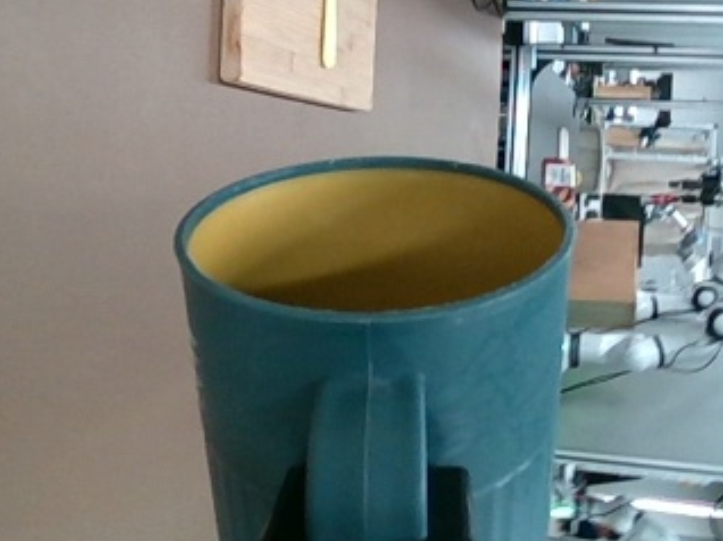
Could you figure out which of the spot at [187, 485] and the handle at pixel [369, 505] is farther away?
Comparing the handle at pixel [369, 505] and the spot at [187, 485], the more distant object is the spot at [187, 485].
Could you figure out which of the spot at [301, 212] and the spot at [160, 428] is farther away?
Comparing the spot at [160, 428] and the spot at [301, 212], the more distant object is the spot at [160, 428].
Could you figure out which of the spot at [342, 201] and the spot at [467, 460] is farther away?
Comparing the spot at [467, 460] and the spot at [342, 201], the more distant object is the spot at [342, 201].
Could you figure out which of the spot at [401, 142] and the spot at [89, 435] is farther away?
Comparing the spot at [89, 435] and the spot at [401, 142], the more distant object is the spot at [401, 142].
